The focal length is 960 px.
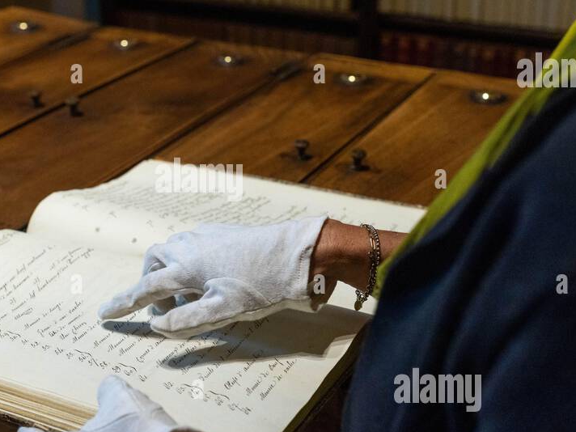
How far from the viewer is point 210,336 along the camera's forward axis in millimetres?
918

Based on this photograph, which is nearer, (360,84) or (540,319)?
(540,319)

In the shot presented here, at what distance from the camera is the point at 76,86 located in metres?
1.73

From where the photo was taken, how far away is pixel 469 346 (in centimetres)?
54

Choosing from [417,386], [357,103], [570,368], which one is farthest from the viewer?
[357,103]

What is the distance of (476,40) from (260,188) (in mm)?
2238

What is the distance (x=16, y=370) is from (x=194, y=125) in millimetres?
758

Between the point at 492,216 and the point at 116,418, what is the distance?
351 millimetres

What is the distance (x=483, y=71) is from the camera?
3294 millimetres

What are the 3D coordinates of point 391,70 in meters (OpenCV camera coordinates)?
(0.19, -0.27, 1.81)

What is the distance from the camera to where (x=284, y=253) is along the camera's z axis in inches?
35.8

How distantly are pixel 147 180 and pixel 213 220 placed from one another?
0.19 m

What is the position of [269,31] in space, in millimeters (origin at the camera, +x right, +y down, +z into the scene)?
(-69, -684, 3581)

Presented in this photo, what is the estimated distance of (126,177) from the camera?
1.30 m

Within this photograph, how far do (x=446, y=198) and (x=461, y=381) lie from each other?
0.12 meters

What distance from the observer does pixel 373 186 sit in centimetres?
131

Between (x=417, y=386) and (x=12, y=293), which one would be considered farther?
(x=12, y=293)

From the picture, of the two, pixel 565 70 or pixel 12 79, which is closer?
pixel 565 70

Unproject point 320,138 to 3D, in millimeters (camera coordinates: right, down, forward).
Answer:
(50, -119, 1490)

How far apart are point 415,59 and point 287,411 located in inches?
106

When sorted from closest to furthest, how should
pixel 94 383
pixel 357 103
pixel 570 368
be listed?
pixel 570 368, pixel 94 383, pixel 357 103

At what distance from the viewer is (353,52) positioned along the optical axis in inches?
136

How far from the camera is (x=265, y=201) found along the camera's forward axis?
121 cm
